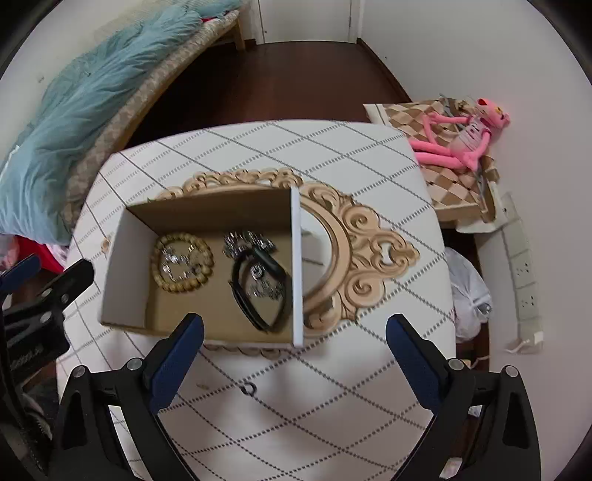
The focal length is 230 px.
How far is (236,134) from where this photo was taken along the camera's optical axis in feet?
0.995

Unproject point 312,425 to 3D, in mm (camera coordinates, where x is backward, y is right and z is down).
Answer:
(-169, 17, 164)

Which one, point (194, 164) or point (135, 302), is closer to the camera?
point (135, 302)

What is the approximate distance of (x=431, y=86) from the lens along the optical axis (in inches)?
26.52

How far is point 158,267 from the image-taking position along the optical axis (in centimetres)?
22.8

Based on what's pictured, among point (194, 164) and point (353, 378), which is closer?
point (353, 378)

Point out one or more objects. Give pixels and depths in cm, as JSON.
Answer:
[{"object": "table", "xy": [333, 407], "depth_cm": 17.5}, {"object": "cardboard box", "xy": [126, 259], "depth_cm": 18.6}]

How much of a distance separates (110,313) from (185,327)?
5.57 inches

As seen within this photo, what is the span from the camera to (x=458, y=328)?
1.456ft

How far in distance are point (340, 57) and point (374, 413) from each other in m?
2.037

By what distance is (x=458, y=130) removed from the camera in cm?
54.3

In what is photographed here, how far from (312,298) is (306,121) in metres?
0.257

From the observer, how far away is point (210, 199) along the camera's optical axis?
0.188m

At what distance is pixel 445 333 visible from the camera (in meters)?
0.192

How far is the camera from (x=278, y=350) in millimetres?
198

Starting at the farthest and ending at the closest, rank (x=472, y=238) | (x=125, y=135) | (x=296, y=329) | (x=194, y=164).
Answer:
(x=472, y=238)
(x=125, y=135)
(x=194, y=164)
(x=296, y=329)

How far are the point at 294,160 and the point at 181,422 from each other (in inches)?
13.34

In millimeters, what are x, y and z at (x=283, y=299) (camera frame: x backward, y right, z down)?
(-207, -10, 44)
